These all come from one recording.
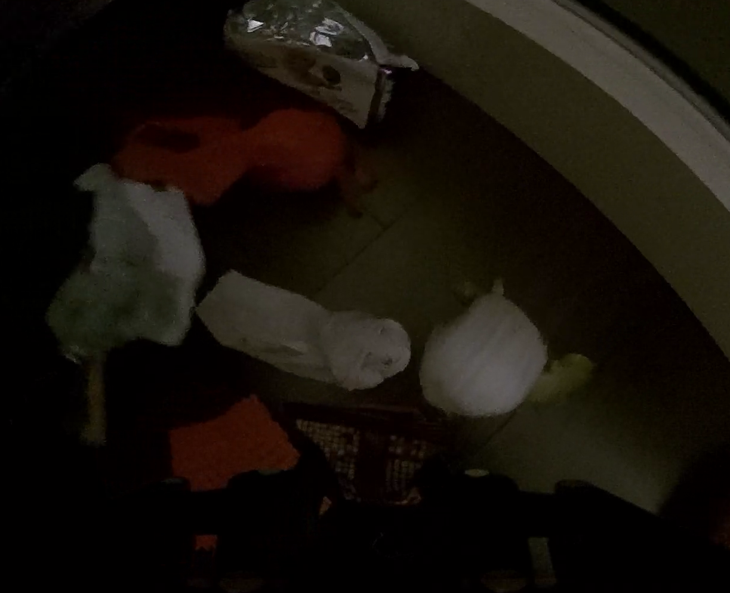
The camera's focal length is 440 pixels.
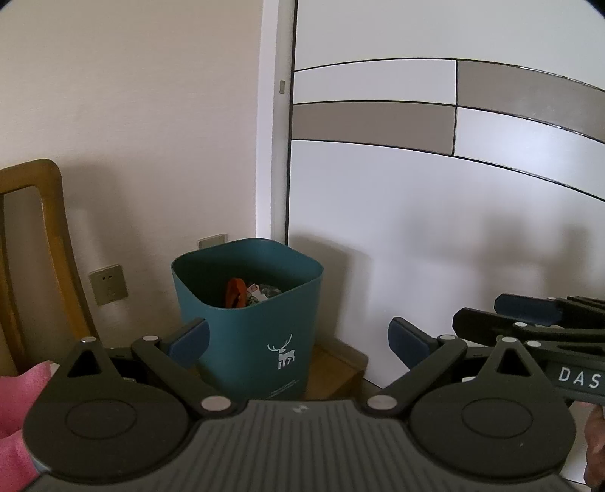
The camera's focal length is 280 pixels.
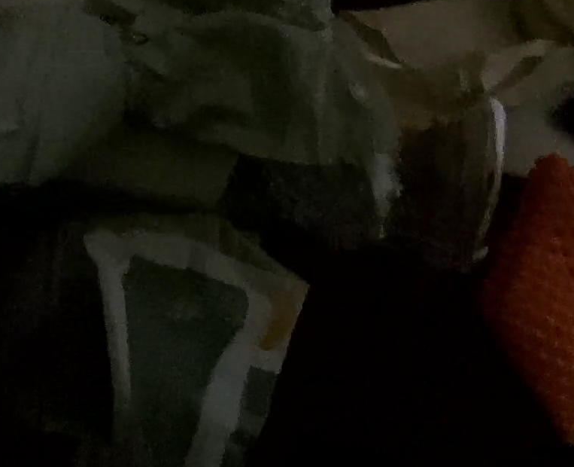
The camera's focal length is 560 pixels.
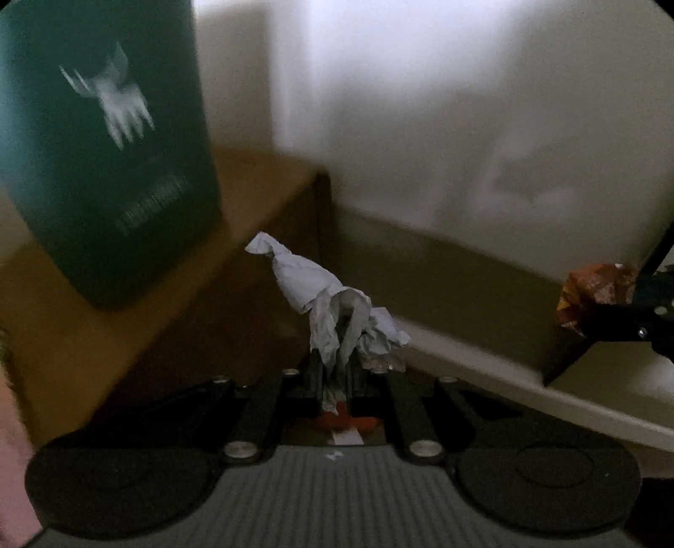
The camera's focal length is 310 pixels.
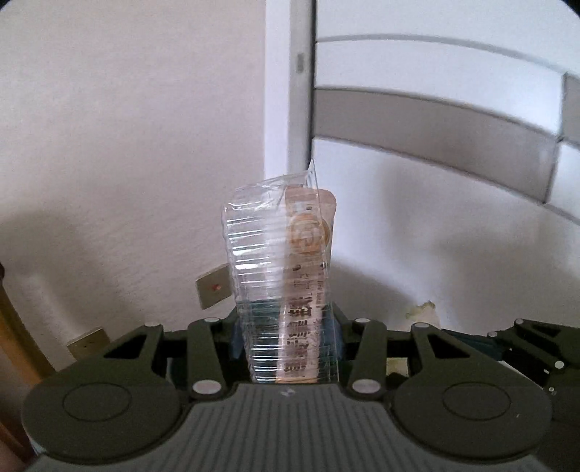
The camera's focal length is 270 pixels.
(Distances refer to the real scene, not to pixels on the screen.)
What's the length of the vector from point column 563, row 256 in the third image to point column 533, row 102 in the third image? 0.061 m
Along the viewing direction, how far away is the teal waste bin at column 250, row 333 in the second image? It's roughly 0.401 m from the lens.
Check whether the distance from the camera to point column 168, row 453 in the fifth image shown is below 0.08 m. yes
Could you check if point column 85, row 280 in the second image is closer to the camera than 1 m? yes
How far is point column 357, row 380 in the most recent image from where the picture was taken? Somewhere near 0.065 m.
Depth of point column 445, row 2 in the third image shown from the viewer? Roughly 0.204 m.
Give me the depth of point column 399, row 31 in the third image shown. 0.197 m from the camera.
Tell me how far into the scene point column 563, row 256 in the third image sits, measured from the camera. The camera is 0.198 m from point column 563, row 256 in the third image.
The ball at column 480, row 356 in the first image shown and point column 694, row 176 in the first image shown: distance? Around 0.152 m, point to point.
